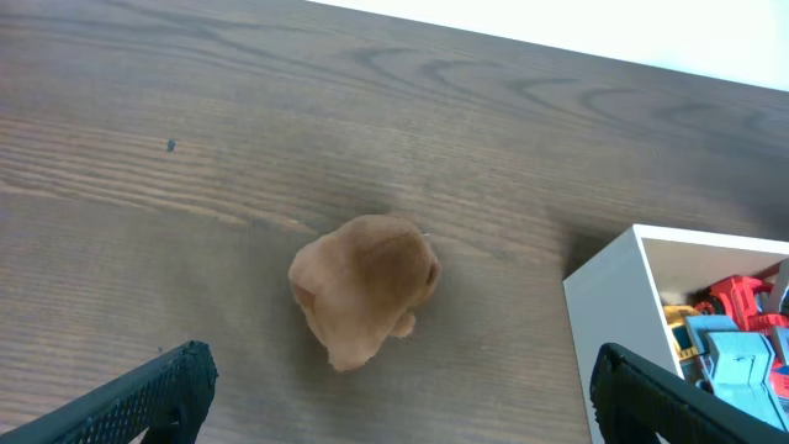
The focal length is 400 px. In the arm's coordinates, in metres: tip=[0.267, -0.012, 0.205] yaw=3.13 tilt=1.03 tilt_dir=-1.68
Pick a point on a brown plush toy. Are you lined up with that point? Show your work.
Brown plush toy: pixel (363, 275)
Going straight down, the gripper lands at: (343, 437)
Gap right in the picture ≈ 0.001 m
Gap up in the picture ≈ 0.086 m
Picture right, in the arm's axes = (cos(yaw), sin(yaw)) = (cos(3.13), sin(3.13)) = (-1.000, 0.012)
Picture up, in the arm's axes = (-sin(yaw), cos(yaw)) = (-0.012, -1.000)
Move = gap right · picture right + gap up · picture up = 0.001 · (-1.000, 0.012) + 0.086 · (-0.012, -1.000) = (-0.002, -0.086) m
Target = tip + move = (0.267, -0.012) + (-0.002, -0.086) = (0.265, -0.098) m
Distance to move = √((-0.002)² + (-0.086)²) = 0.086 m
Lined up (within 0.02 m)? 0.086 ≥ 0.02, so no
